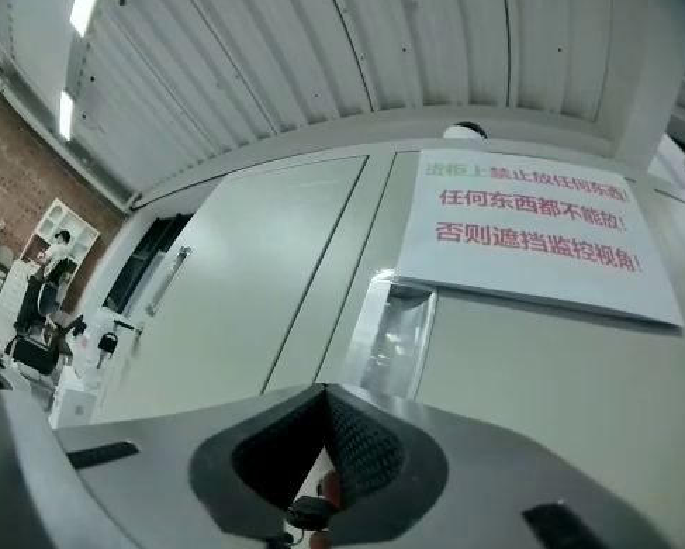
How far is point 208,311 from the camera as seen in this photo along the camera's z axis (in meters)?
0.176

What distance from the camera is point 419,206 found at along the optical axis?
6.29 inches

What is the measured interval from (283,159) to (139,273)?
117.10 inches

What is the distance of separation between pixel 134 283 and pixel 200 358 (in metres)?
3.053

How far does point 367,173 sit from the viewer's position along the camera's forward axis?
0.205m

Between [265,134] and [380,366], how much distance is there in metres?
1.820

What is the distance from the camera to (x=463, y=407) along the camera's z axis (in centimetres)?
8.6

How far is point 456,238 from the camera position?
13.4 centimetres

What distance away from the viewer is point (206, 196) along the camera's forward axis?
1.946 m

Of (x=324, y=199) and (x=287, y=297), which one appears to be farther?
(x=324, y=199)

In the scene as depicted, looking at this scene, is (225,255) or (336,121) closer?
(225,255)

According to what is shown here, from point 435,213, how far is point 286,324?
0.444 feet

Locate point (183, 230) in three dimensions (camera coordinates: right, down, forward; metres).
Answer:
(-0.261, -0.076, 0.298)

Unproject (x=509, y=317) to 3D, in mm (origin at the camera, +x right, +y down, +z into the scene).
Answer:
(93, 23, 100)

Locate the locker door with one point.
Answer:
[530,408]

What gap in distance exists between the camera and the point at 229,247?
21.7cm

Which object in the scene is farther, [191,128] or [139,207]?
[139,207]

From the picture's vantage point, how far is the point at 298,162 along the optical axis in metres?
0.270
